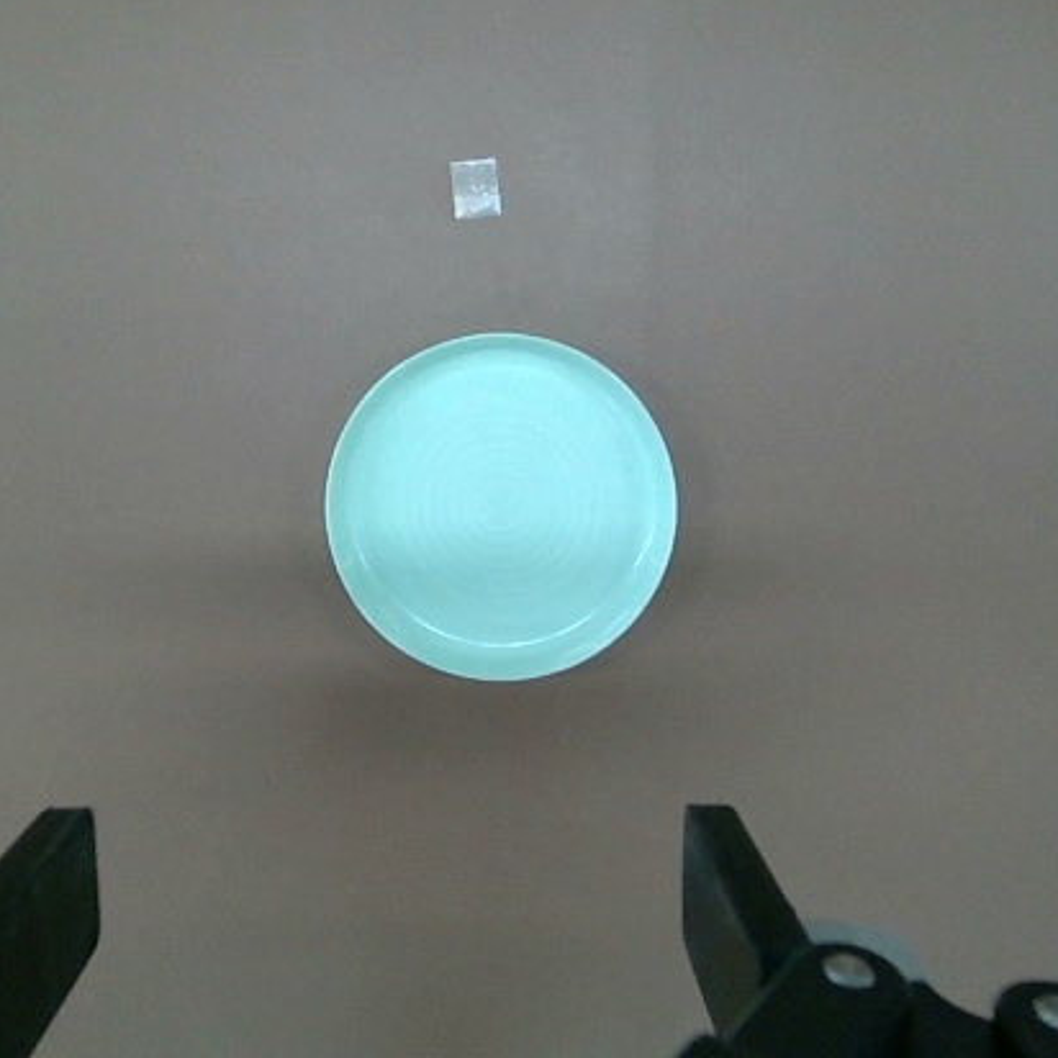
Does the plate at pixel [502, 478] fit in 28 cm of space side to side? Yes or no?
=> Yes
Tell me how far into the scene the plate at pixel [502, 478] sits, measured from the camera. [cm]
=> 53.3 cm
